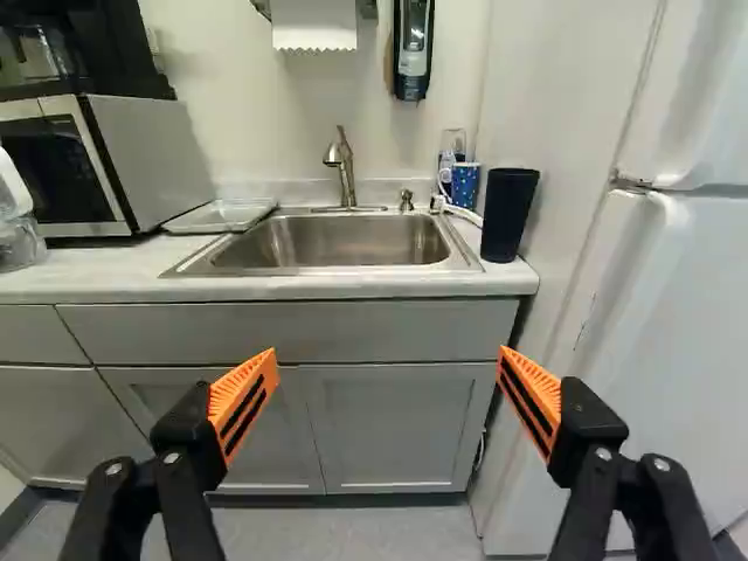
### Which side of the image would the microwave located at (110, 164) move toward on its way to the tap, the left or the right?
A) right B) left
A

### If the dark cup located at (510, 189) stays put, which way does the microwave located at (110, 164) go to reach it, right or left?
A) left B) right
B

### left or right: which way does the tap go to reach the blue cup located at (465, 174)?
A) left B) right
B

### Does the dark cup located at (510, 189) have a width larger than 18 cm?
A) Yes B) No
B

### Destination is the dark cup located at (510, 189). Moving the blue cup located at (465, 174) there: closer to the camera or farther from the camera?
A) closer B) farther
A

